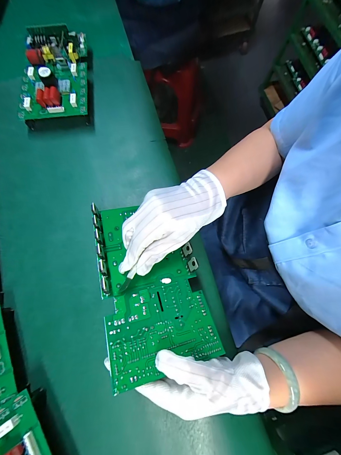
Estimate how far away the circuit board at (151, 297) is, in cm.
26.4
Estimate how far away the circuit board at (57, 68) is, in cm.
39.5
